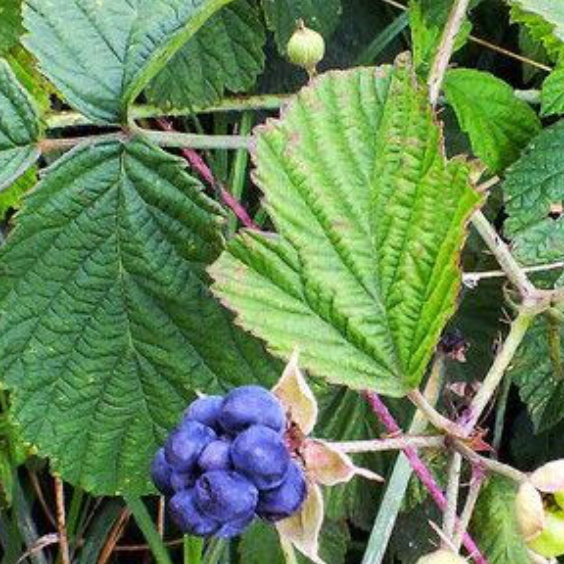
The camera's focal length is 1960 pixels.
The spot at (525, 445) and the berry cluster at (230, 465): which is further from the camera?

The spot at (525, 445).

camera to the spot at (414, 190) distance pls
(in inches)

About 9.0 in.

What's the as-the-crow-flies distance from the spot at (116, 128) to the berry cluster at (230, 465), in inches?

About 2.4 in.

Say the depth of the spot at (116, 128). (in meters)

About 0.242 m.

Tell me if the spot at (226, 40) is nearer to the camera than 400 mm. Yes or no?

Yes.

